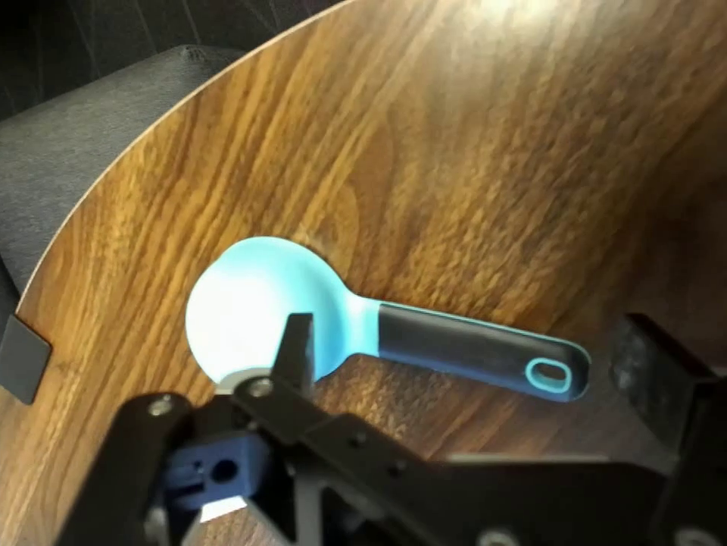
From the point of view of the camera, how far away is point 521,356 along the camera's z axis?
0.182 metres

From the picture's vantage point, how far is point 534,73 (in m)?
0.160

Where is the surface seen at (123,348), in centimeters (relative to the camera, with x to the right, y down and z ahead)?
(-11.2, 3.5, 25.8)

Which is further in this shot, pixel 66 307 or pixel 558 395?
pixel 66 307

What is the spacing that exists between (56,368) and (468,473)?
26.0cm

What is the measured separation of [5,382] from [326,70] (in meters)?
0.248

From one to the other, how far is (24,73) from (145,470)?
1.830 metres

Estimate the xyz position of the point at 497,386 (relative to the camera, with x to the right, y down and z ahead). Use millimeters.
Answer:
(48, 41, 200)

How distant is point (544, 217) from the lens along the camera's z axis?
0.173 metres

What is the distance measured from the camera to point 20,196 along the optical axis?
46.18 inches

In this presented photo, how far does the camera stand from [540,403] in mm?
197

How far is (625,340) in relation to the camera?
0.153 meters

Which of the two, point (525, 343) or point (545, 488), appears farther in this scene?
point (525, 343)

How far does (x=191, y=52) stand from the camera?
1002 mm

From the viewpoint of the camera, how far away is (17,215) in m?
1.195

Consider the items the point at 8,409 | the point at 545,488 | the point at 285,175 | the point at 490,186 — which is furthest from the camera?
the point at 8,409

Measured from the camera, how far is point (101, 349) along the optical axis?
10.38 inches

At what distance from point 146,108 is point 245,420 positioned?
1014mm

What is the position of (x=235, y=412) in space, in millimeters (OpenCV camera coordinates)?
(-26, 28, 111)

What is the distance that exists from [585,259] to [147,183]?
164 millimetres

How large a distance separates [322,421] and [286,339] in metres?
0.044

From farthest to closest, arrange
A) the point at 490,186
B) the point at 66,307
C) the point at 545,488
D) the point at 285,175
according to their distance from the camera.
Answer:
the point at 66,307
the point at 285,175
the point at 490,186
the point at 545,488

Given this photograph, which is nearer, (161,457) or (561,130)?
(161,457)
